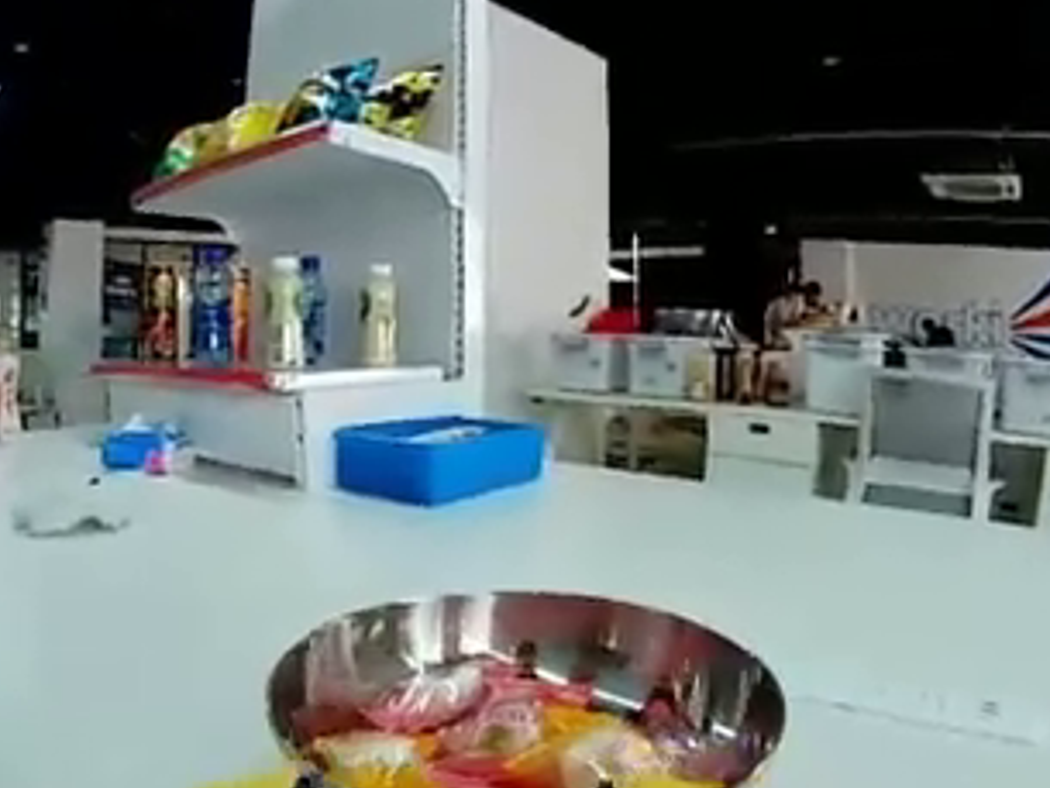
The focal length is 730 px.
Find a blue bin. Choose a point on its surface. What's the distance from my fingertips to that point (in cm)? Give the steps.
Where the fingertips would meet: at (512, 729), depth ≈ 12.8 cm
Blue bin: at (414, 462), depth ≈ 94.6 cm
Ahead = object depth - fingertip depth = 94.6 - 12.8 = 81.8 cm
Right of the fingertips ≈ -5.9 cm
Down from the fingertips ≈ -1.6 cm
Total distance = sqrt(ahead^2 + right^2 + down^2) = sqrt(81.8^2 + (-5.9)^2 + (-1.6)^2) = 82.0 cm
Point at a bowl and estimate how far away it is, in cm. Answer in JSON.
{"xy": [631, 652], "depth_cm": 33.5}
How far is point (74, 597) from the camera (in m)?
0.574
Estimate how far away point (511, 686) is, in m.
0.304
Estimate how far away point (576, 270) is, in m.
3.390
